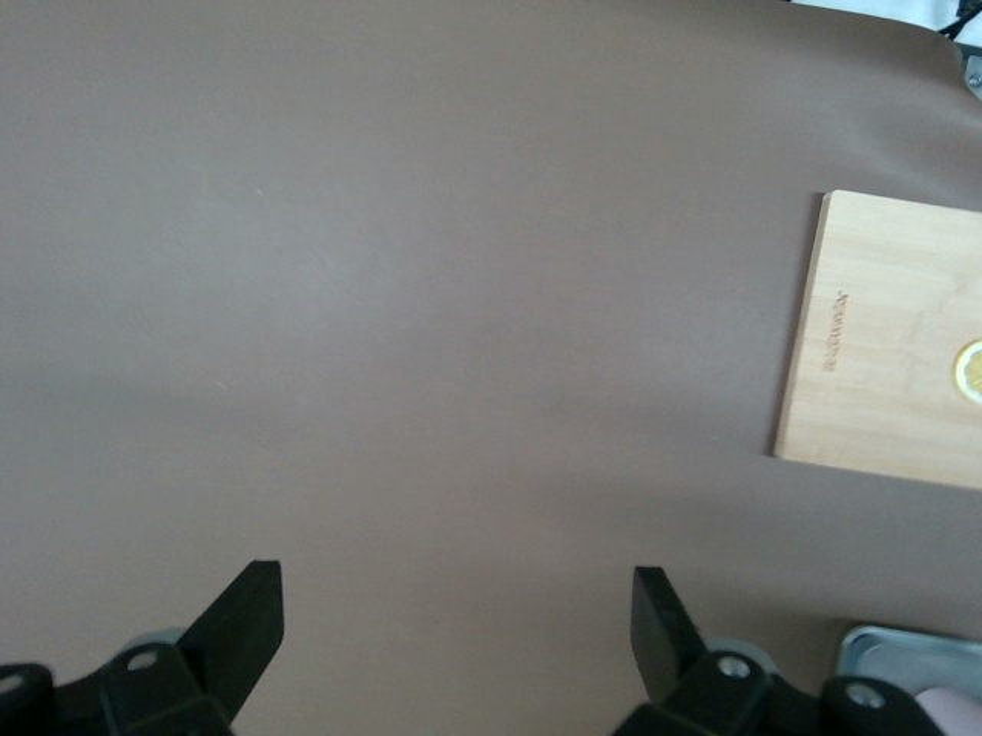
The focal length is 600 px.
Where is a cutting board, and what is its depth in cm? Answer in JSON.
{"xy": [884, 382], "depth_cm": 52.6}
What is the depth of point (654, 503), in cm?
54.5
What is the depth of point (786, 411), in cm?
53.4
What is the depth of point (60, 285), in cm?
52.7
